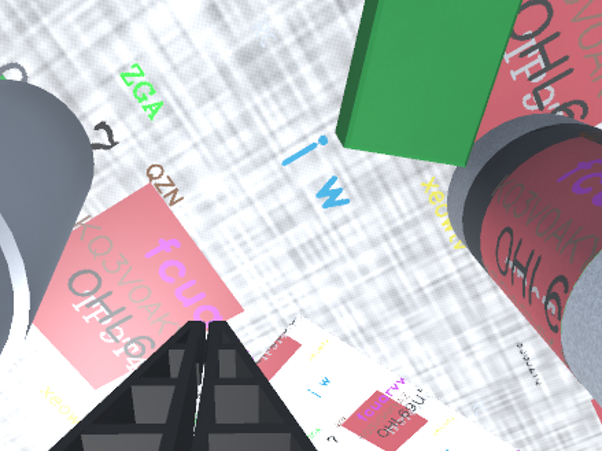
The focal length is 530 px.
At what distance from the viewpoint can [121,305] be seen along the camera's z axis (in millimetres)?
190

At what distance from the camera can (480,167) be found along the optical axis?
6.51 inches

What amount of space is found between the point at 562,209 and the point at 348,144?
0.06 meters

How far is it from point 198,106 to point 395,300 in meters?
0.10

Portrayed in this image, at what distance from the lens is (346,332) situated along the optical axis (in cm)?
20.2

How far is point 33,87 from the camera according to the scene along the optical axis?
0.505 feet

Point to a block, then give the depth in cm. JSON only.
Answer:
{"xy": [442, 7], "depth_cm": 14.0}

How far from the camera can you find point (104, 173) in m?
0.17

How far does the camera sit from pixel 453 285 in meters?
0.20

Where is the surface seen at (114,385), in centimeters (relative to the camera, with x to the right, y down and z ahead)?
(-7.5, 6.5, 20.5)

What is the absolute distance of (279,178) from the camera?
17.6 centimetres

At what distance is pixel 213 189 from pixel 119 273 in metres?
0.05

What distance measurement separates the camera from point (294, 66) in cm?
16.3

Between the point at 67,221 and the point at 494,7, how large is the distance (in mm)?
122

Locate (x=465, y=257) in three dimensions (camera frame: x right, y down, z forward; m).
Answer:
(0.058, 0.011, 0.193)
